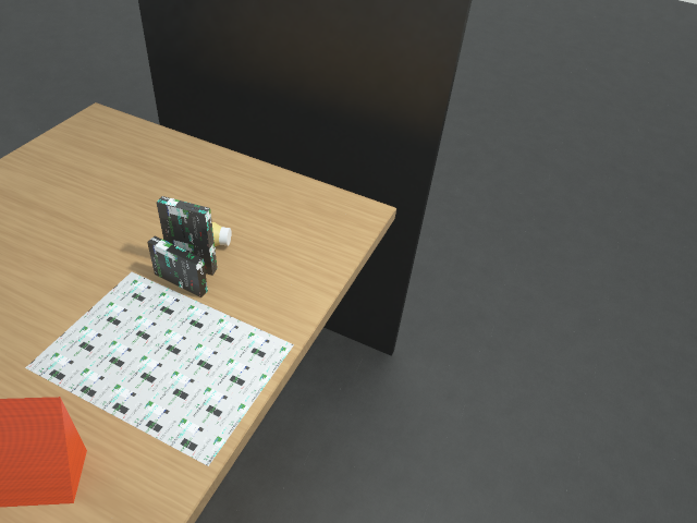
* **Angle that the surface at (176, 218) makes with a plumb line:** 0 degrees
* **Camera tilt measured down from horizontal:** 44 degrees
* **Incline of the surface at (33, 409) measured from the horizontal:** 62 degrees
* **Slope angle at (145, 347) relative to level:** 0 degrees
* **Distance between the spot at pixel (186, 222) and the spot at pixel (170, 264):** 3 inches
